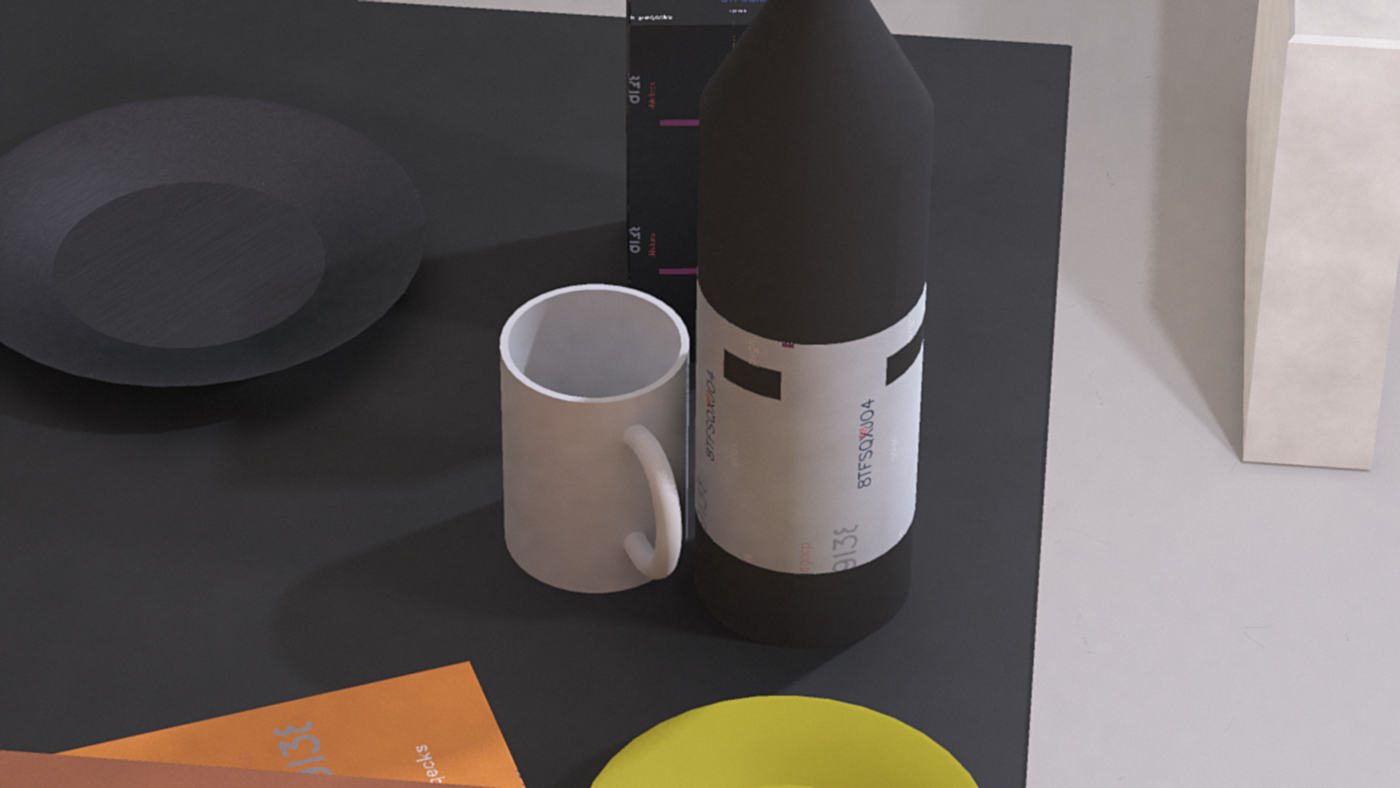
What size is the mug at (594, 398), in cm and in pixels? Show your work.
True size ≈ 12.4 cm
Edge pixels: (594, 285), (594, 592)
Apparent size = 592 - 285 = 307 px
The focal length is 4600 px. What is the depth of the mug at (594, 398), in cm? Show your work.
Depth = focal length · true size / apparent size = 4600 · 12.4 / 307 = 185.8 cm
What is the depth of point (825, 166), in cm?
168.3
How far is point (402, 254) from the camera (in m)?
2.00
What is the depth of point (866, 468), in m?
1.78
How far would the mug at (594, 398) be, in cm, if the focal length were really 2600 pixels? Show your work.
Depth = focal length · true size / apparent size = 2600 · 12.4 / 307 = 105.0 cm
